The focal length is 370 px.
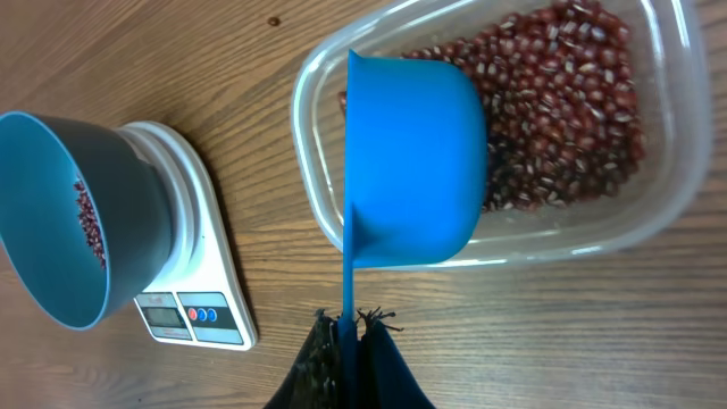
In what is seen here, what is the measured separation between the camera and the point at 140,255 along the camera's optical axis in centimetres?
26.3

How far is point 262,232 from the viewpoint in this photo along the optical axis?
313 mm

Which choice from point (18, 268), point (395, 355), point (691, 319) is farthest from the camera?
point (18, 268)

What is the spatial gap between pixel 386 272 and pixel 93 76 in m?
0.365

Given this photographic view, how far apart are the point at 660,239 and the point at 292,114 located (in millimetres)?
199

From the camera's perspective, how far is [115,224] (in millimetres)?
241

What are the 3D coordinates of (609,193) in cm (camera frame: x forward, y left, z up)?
(15.4, -10.5, 0.4)

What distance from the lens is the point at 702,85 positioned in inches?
4.52

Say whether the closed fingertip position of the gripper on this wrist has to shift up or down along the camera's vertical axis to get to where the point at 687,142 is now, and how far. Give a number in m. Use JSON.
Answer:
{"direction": "up", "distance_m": 0.055}

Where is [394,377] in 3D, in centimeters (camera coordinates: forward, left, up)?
(6.3, -0.6, -3.0)

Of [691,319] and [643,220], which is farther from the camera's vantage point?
[691,319]

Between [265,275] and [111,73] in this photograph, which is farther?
[111,73]

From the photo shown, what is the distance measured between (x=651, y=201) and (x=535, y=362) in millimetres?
144

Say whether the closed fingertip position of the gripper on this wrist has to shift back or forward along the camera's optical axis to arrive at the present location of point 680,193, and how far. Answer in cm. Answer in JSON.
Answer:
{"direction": "forward", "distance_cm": 2.7}

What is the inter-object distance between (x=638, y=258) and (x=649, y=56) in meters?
0.112

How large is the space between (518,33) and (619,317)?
6.40 inches

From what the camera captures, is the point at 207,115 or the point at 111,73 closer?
the point at 207,115

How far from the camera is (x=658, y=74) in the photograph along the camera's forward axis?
0.124 m

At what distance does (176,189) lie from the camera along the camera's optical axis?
0.293 meters

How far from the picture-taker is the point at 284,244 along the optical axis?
1.001ft

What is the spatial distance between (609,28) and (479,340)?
189mm

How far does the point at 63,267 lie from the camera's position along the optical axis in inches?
13.09

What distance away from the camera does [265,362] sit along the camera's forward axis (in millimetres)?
347

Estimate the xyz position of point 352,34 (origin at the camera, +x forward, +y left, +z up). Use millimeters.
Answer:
(162, 3, 75)

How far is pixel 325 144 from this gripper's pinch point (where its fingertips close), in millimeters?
119

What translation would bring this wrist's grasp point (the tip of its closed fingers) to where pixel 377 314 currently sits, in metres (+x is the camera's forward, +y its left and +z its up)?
(0.182, -0.013, -0.049)

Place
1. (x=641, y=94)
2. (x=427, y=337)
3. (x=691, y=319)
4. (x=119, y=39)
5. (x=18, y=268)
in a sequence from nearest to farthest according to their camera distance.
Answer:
(x=641, y=94) → (x=691, y=319) → (x=427, y=337) → (x=18, y=268) → (x=119, y=39)
